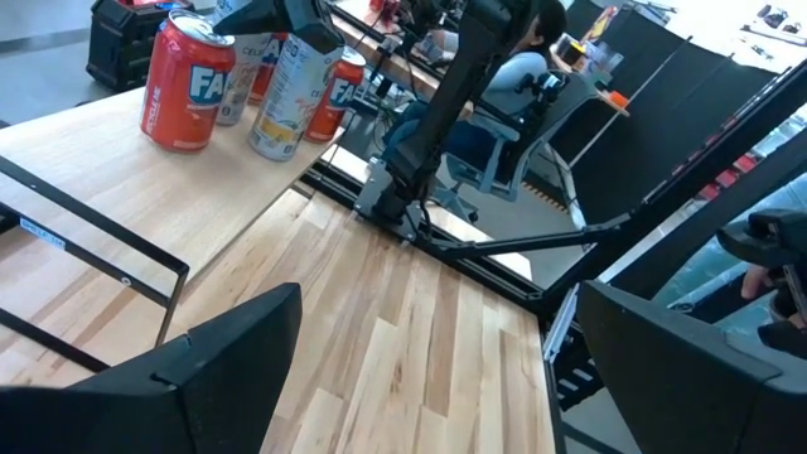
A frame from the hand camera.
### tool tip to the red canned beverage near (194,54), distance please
351 mm

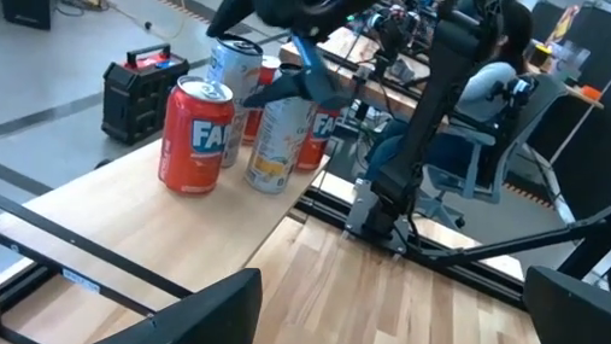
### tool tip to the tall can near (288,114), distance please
373 mm

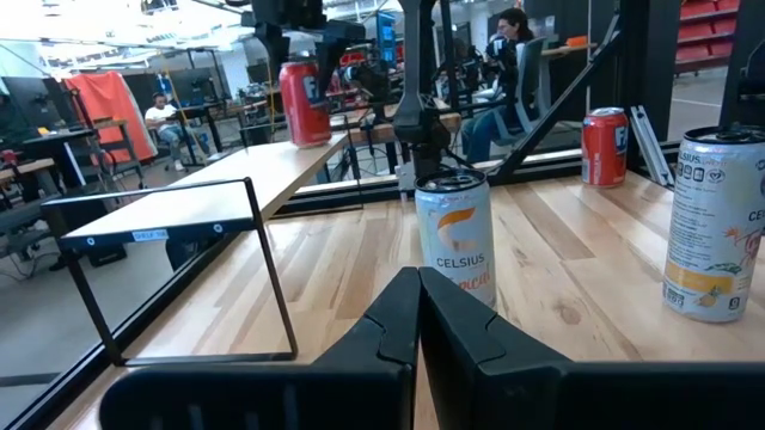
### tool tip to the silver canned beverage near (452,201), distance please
178 mm

